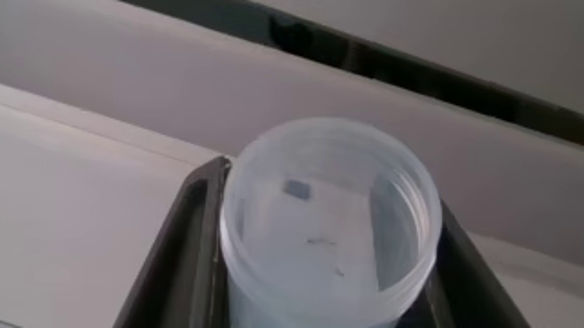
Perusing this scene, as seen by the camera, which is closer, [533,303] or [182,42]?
[533,303]

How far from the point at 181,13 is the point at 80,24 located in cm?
48.2

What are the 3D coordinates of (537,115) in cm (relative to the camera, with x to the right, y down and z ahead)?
(61.9, -12.0, 155.1)

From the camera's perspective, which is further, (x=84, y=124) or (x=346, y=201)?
(x=84, y=124)

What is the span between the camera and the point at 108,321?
0.994 m

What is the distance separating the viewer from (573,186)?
1049 millimetres

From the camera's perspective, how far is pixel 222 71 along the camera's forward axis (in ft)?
3.397

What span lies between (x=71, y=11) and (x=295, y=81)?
0.411 metres

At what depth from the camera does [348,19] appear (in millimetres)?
1460

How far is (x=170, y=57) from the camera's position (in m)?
1.036

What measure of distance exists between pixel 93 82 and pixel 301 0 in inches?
23.24

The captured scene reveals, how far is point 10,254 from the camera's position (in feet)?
3.131

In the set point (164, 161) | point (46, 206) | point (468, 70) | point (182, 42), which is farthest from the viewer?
point (468, 70)

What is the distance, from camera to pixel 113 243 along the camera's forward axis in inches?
35.34

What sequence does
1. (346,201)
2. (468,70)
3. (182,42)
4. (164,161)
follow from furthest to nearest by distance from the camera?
(468,70), (182,42), (164,161), (346,201)

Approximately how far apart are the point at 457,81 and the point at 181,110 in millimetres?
782

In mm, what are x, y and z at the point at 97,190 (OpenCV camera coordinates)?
(-289, 39, 852)

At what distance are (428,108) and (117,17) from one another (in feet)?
1.826

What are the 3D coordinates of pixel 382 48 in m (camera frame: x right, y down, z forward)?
(0.217, -0.279, 1.474)

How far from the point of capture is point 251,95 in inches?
41.25

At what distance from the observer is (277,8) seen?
1.444m

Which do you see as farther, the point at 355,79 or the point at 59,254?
the point at 355,79

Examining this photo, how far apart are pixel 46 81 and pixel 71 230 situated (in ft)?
1.126
